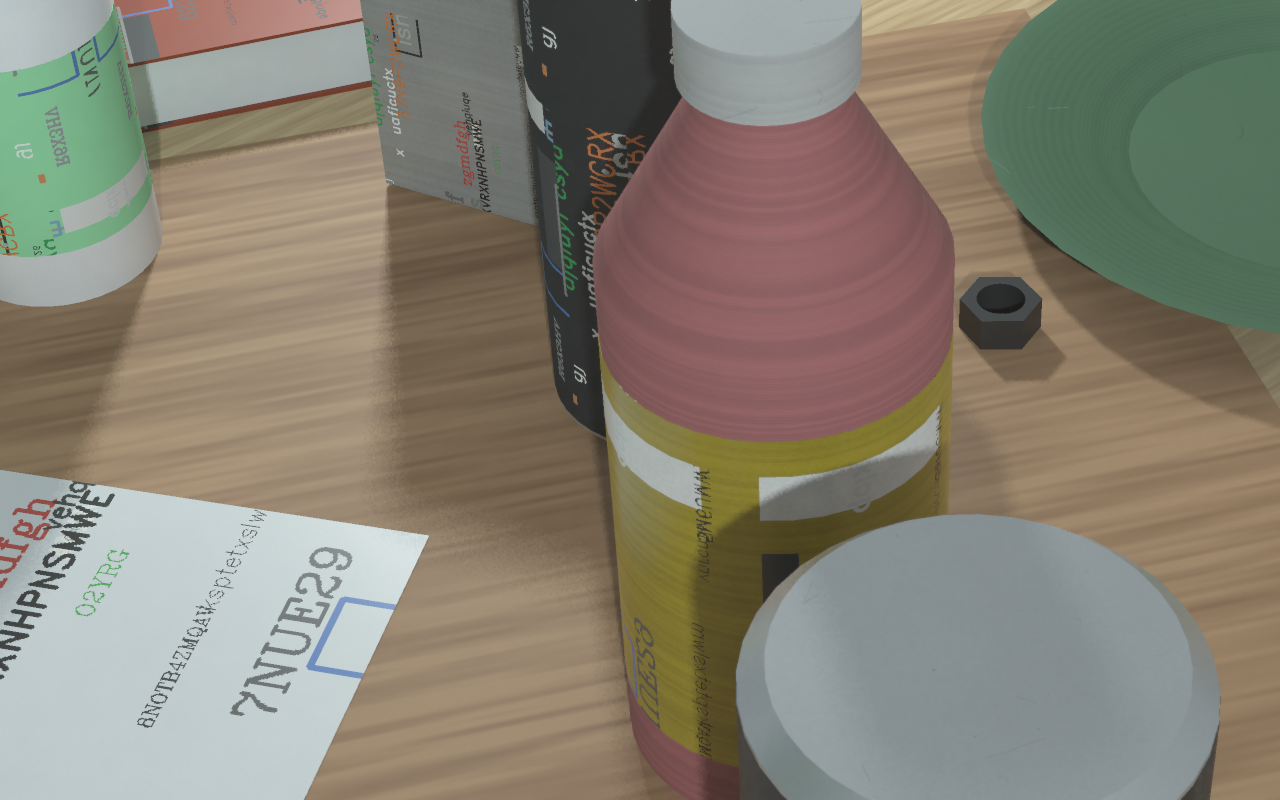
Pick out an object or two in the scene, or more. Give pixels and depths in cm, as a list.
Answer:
- bottle (760, 355): 42.8 cm

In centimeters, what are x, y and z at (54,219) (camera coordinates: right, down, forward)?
(-13.5, -4.2, 61.8)

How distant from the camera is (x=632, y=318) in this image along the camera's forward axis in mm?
438

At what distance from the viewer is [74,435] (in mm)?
598

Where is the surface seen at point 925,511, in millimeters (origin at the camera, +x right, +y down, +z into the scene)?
(50, 19, 466)

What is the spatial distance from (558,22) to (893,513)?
122mm

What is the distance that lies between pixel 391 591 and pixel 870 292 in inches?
6.43

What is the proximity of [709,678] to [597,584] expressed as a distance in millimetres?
77

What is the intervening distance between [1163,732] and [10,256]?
14.03 inches

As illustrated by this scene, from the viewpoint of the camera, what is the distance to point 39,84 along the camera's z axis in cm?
59.5

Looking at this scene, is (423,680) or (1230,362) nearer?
(423,680)

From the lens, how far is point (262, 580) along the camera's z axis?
0.559 metres

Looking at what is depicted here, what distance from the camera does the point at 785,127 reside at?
0.419 metres

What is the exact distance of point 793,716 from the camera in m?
0.358

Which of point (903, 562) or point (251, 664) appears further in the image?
point (251, 664)

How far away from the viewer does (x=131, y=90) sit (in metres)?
0.624

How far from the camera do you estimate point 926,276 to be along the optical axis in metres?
0.437

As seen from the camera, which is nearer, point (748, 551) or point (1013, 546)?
point (1013, 546)
